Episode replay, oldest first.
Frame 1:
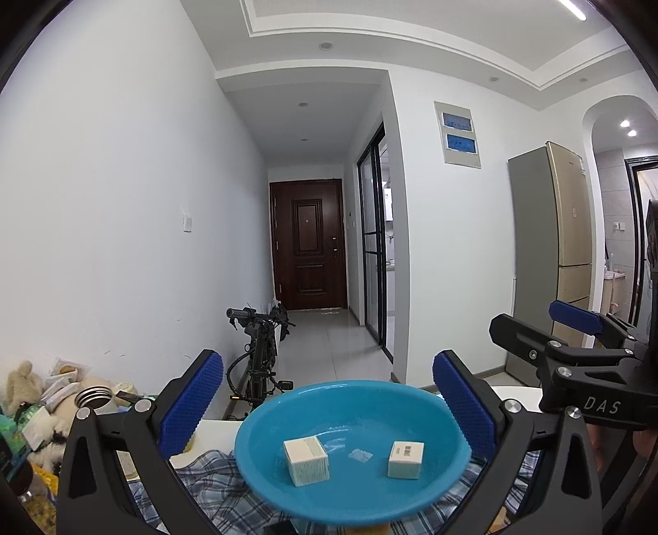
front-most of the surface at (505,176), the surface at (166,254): The surface at (166,254)
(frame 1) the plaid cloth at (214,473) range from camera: 0.29 metres
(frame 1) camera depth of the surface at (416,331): 1.60 metres
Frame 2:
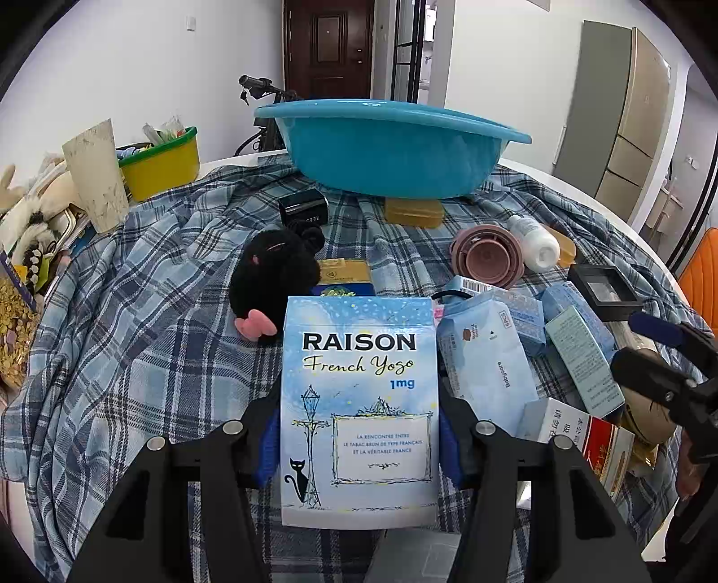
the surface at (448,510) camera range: 0.11 metres
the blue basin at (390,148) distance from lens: 0.21 metres
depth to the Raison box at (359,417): 0.09 metres
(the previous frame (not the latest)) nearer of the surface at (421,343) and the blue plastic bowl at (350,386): The blue plastic bowl at (350,386)
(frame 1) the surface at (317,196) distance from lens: 4.04 metres
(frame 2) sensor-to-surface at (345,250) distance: 0.24 metres
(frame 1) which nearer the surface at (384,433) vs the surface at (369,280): The surface at (384,433)
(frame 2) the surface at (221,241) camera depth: 0.24 metres
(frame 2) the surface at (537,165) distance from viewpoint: 1.47 metres
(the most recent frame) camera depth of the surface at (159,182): 0.32 metres
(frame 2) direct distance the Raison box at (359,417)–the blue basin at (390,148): 0.21 metres
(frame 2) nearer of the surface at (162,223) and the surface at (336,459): The surface at (336,459)
